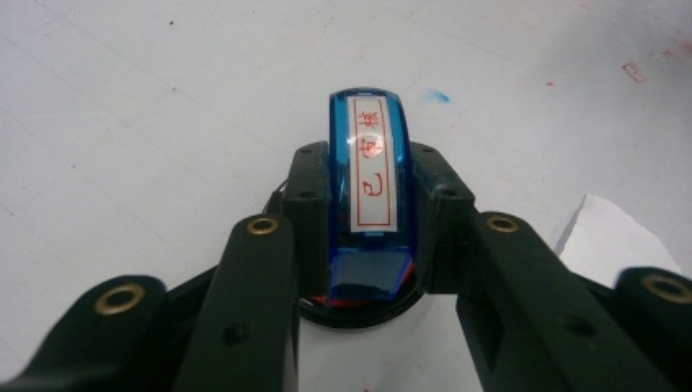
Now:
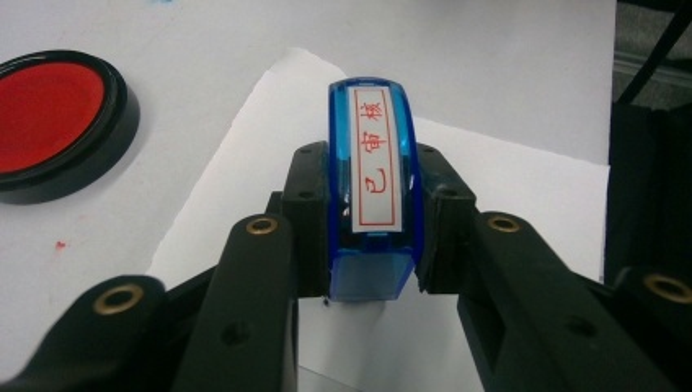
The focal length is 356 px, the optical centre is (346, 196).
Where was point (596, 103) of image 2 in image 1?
out of view
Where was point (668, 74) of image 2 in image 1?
out of view
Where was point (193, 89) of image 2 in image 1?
hidden
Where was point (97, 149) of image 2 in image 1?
[418, 296]
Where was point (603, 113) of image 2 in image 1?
out of view
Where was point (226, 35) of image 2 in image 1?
[513, 159]
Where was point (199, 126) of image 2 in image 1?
hidden
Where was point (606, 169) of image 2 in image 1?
out of view
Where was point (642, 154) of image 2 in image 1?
out of view
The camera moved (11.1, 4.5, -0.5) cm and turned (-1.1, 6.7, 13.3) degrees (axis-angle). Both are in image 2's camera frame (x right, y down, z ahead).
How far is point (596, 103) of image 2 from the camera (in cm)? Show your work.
Match in image 1: out of view, so can't triangulate
Depth ≈ 15.3 cm
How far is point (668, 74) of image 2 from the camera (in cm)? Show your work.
Match in image 1: out of view, so can't triangulate
Depth ≈ 100.0 cm
